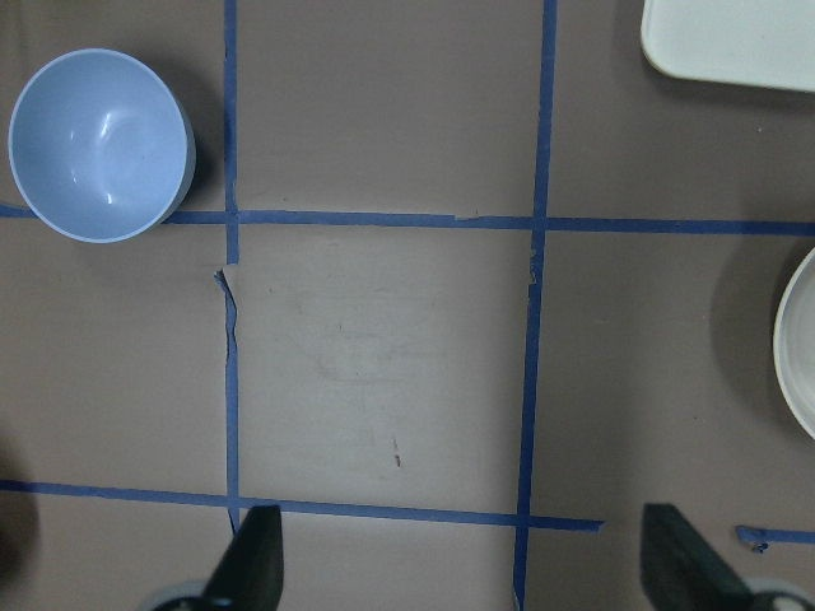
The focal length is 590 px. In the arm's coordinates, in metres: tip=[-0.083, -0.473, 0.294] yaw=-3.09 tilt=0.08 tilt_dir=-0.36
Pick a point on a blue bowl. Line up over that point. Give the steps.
Blue bowl: at (99, 134)
Going straight down, the gripper lands at: (460, 349)
Error right in the picture ≈ -0.275 m
Error up in the picture ≈ 0.173 m
Picture right, in the arm's axes = (cos(yaw), sin(yaw)) = (cos(-3.09), sin(-3.09)) = (-0.999, -0.052)
Picture up, in the arm's axes = (-sin(yaw), cos(yaw)) = (0.052, -0.999)
Move = error right × picture right + error up × picture up = -0.275 × (-0.999, -0.052) + 0.173 × (0.052, -0.999) = (0.284, -0.159) m
Goal = tip + move = (-0.083, -0.473) + (0.284, -0.159) = (0.201, -0.632) m
Length of the move = √(0.284² + (-0.159)²) = 0.325 m
Lined up before the move (within 0.02 m)? 0.325 ≥ 0.02, so no
